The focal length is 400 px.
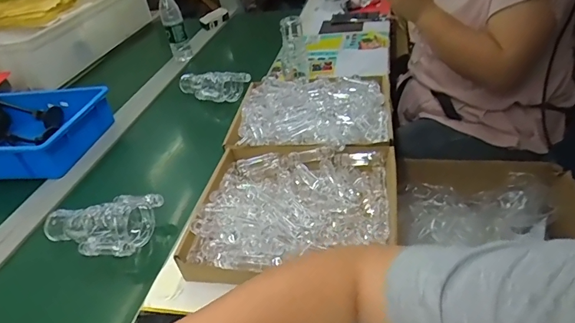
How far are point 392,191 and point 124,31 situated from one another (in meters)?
1.446

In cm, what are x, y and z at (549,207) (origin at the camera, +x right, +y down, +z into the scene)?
(49.0, 8.6, 74.7)

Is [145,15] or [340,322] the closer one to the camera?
[340,322]

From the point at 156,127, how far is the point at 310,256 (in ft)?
2.851

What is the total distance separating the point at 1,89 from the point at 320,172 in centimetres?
107.9

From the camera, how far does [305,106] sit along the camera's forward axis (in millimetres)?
806

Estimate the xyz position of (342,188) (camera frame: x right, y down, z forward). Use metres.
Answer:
(0.090, 0.045, 0.650)

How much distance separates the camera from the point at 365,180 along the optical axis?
675 mm

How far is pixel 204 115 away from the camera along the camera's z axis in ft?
3.635

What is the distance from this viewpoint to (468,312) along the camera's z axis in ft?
0.883

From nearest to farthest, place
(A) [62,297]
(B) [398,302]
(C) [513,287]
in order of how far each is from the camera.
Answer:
(C) [513,287], (B) [398,302], (A) [62,297]

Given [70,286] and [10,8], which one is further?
[10,8]

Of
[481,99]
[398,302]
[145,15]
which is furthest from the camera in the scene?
[145,15]

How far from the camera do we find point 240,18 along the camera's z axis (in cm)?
167.8

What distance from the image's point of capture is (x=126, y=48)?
1699 mm

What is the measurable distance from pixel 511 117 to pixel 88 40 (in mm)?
1360

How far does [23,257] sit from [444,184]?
82.2 cm

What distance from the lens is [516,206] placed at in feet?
2.282

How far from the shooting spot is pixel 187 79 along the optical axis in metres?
1.120

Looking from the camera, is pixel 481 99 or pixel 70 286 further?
pixel 481 99

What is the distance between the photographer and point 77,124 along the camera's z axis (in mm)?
910

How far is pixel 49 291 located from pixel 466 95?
91.9cm

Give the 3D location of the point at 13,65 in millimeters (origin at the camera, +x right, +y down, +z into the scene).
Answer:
(-864, -302, 1260)
